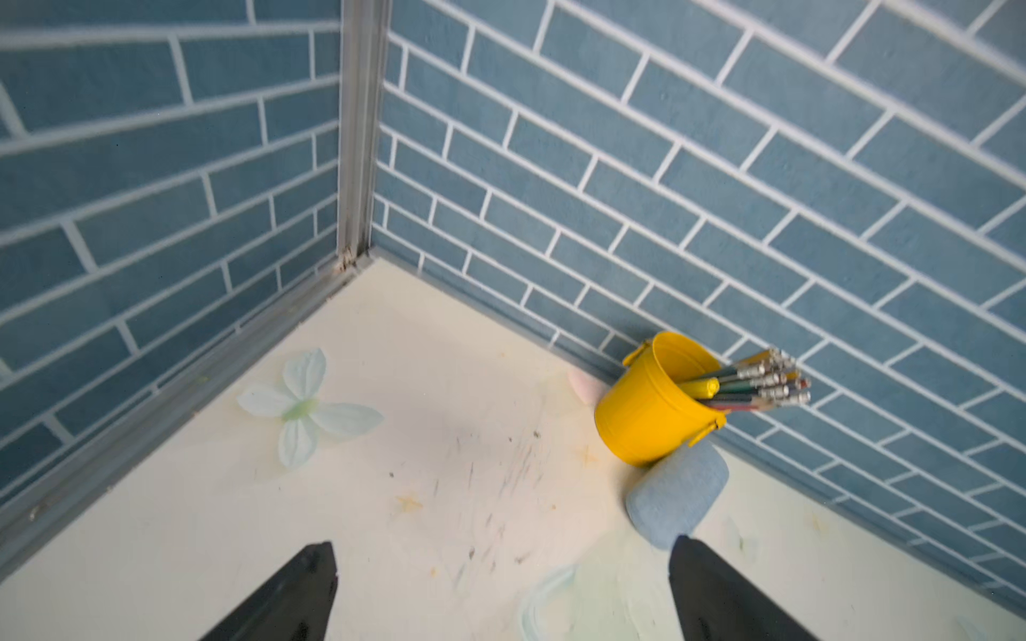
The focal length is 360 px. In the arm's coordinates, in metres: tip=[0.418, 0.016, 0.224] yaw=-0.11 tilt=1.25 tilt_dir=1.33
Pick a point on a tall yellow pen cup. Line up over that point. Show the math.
Tall yellow pen cup: pixel (650, 417)
Spot straight below the gripper: below the image
Offset right in the image ≈ 0.221 m
Offset up in the image ≈ 0.170 m
Image right, in the arm's axes = (cos(yaw), sin(yaw)) = (cos(-0.11), sin(-0.11)) = (0.994, -0.110)
Image up, in the arm's axes = (-sin(yaw), cos(yaw)) = (0.110, 0.994)
Move = offset right * image right + offset up * image up = 0.221 * (0.994, -0.110) + 0.170 * (0.110, 0.994) = (0.238, 0.145) m
Target = tip + move = (0.418, 0.016) + (0.238, 0.145) = (0.656, 0.161) m
Length of the move = sqrt(0.238^2 + 0.145^2) = 0.279 m
Lined up already (within 0.02 m)? 0.279 >= 0.02, so no
